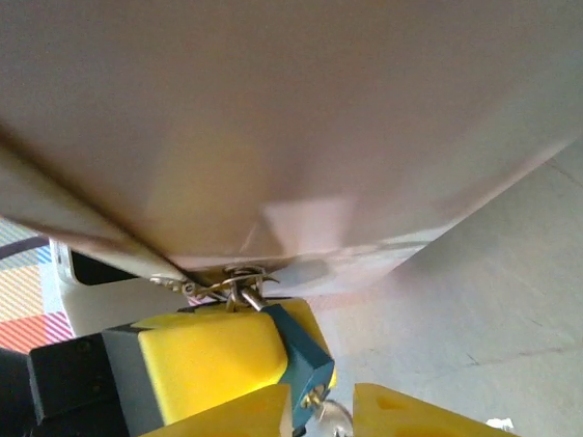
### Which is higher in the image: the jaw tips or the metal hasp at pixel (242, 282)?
The metal hasp at pixel (242, 282)

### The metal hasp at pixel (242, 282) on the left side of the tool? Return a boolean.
True

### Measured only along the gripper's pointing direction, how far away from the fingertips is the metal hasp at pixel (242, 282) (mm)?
Around 34 millimeters

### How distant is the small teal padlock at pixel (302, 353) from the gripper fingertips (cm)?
Around 1.5 centimeters

